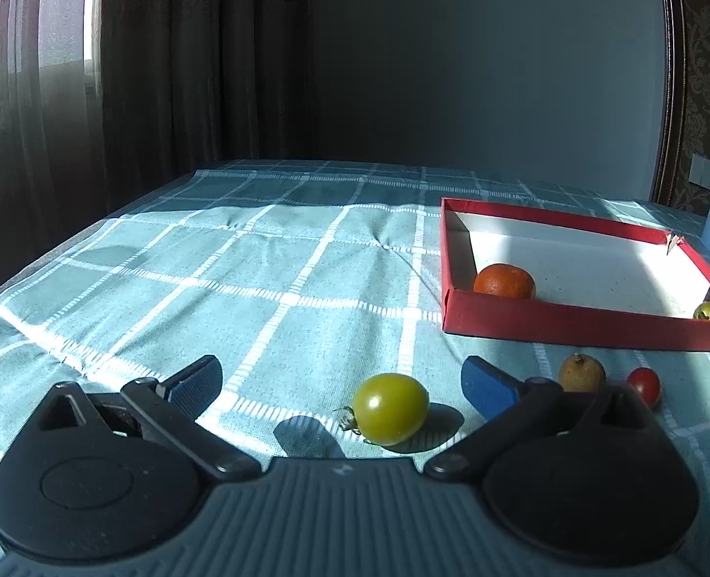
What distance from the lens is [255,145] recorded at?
3.280ft

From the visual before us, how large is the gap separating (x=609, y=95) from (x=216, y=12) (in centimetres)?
119.2

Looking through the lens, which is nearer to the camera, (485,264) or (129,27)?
(485,264)

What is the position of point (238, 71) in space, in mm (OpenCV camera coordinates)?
(-327, -608, 858)

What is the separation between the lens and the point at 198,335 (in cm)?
22.4

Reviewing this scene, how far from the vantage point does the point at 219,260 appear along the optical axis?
314 mm

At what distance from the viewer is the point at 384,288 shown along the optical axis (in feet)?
0.922

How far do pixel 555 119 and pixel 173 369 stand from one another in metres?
1.209

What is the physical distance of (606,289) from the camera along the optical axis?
0.281 metres

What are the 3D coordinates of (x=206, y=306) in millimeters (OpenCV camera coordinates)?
(-108, 14, 252)

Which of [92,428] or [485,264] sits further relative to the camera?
[485,264]

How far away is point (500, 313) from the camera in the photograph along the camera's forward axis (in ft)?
0.712

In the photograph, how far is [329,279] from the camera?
291 mm

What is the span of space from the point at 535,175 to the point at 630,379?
108.4 cm

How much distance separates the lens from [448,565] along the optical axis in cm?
3.9

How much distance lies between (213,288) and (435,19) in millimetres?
1170

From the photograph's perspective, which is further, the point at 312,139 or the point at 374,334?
the point at 312,139

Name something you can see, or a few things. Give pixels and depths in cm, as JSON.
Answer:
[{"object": "yellow-green tomato", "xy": [391, 408], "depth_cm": 14.9}, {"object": "red tray", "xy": [573, 326], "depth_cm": 21.0}, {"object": "red tomato", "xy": [644, 385], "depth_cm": 15.9}, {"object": "brown fruit", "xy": [580, 373], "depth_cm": 17.2}]
